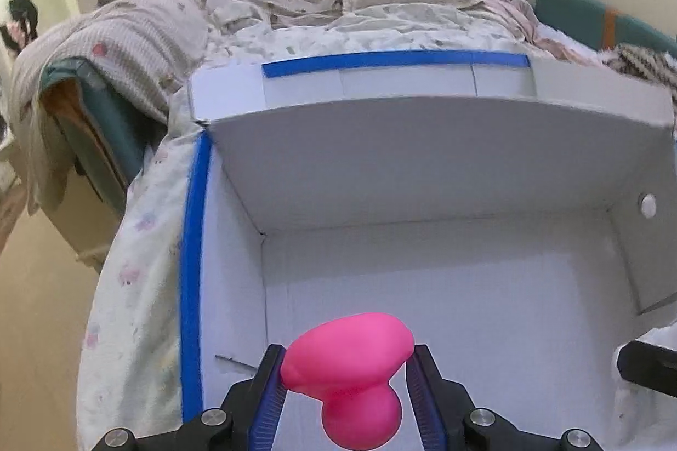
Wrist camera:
Question: width of the glossy pink soft toy (meters)? No need to be exact.
Answer: ~0.03 m

Question: The glossy pink soft toy located at (351, 374) and the open white box located at (459, 175): distance (meters)? No need to be exact.
Answer: ~0.17 m

